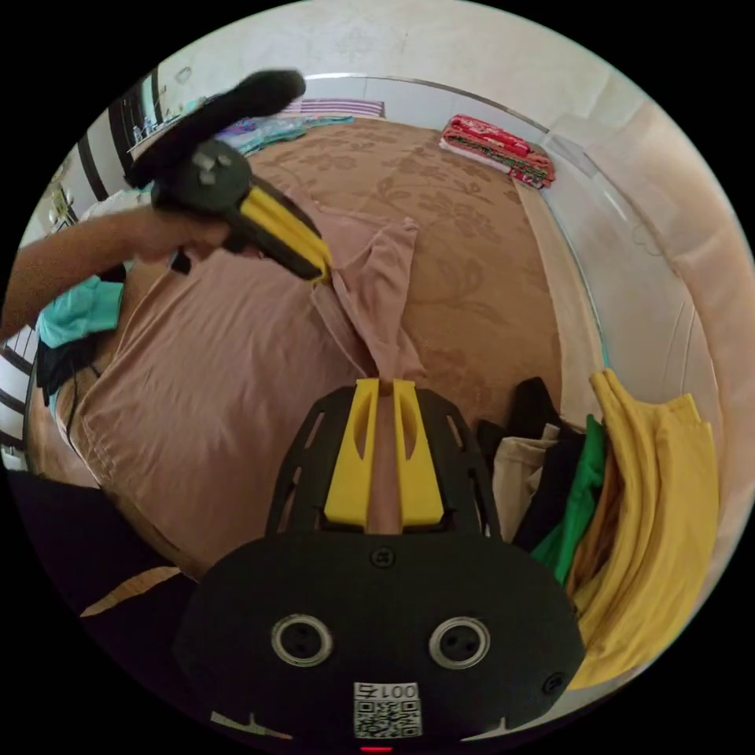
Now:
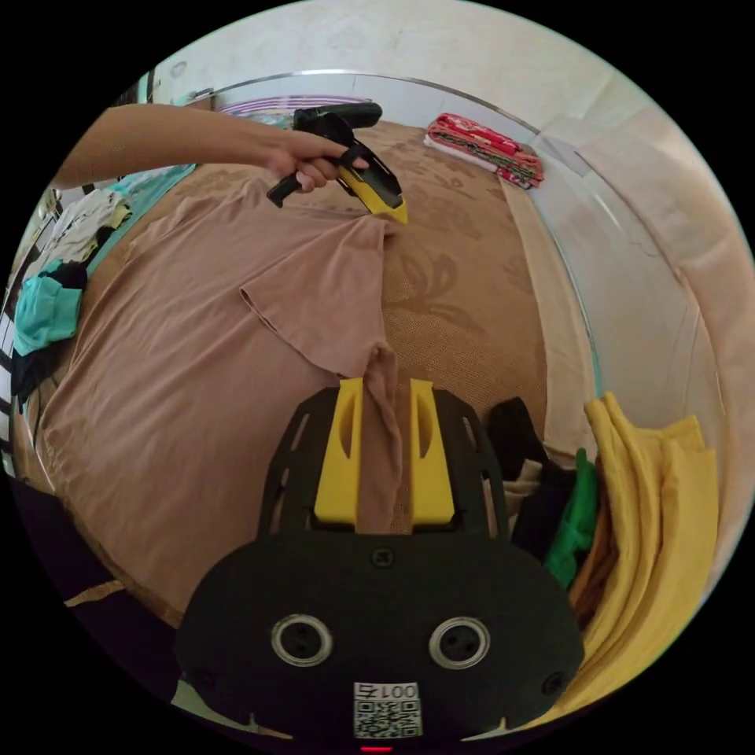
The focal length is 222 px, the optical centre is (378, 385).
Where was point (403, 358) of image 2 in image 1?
[445, 345]
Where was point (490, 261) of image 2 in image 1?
[510, 263]
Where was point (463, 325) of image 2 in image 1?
[491, 318]
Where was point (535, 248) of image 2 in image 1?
[548, 248]
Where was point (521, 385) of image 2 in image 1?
[540, 367]
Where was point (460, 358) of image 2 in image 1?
[490, 345]
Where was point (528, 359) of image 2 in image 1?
[545, 347]
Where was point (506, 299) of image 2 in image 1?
[525, 296]
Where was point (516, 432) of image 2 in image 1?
[537, 403]
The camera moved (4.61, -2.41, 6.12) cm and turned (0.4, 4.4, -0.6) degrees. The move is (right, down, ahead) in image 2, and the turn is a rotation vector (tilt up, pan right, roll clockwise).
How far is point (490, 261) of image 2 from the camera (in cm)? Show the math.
Same point in image 1: (510, 263)
Lens distortion: too large to triangulate
Estimated depth ≈ 37.3 cm
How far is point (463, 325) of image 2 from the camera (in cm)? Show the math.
Same point in image 1: (491, 318)
Lens distortion: too large to triangulate
Estimated depth ≈ 29.9 cm
